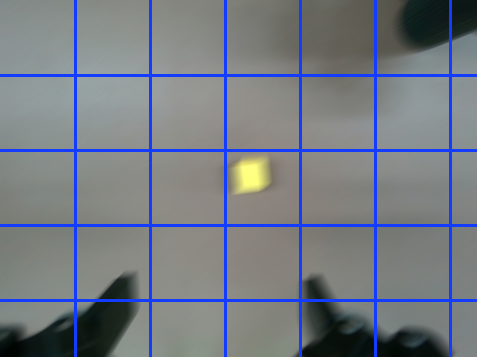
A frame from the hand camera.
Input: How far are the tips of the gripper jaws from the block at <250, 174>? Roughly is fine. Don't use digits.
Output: Three hundred twenty-three millimetres.
